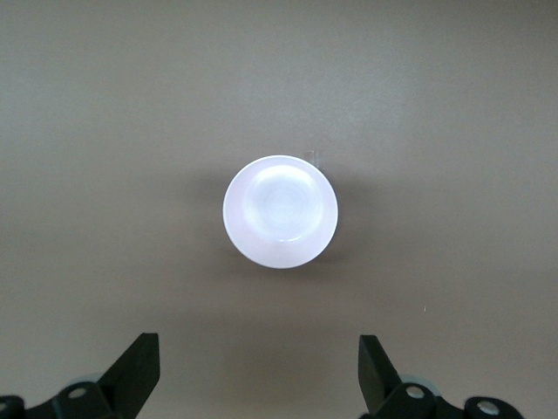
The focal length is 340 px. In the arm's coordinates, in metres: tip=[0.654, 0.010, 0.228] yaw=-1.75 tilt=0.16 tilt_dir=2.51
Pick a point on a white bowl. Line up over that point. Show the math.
White bowl: at (280, 204)
Going straight down, the gripper lands at: (286, 220)
Error right in the image ≈ -0.007 m
Error up in the image ≈ 0.018 m
Image right, in the arm's axes = (cos(yaw), sin(yaw)) = (cos(-1.75), sin(-1.75)) = (-0.178, -0.984)
Image up, in the arm's axes = (-sin(yaw), cos(yaw)) = (0.984, -0.178)
Move = error right × image right + error up × image up = -0.007 × (-0.178, -0.984) + 0.018 × (0.984, -0.178) = (0.019, 0.004) m
Target = tip + move = (0.654, 0.010) + (0.019, 0.004) = (0.673, 0.014) m
Length of the move = √(0.019² + 0.004²) = 0.019 m
Lined up before the move (within 0.02 m)? 0.019 < 0.02, so yes
